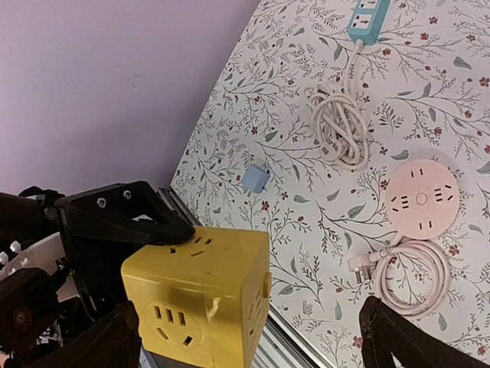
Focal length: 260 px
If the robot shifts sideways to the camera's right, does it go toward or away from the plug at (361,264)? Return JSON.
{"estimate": "toward"}
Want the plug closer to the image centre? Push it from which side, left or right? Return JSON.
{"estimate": "right"}
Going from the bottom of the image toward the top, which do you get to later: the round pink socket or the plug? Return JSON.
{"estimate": "the round pink socket"}
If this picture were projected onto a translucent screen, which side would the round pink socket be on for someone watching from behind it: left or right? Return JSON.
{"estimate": "left"}
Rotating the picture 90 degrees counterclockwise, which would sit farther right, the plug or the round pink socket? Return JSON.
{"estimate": "the plug"}
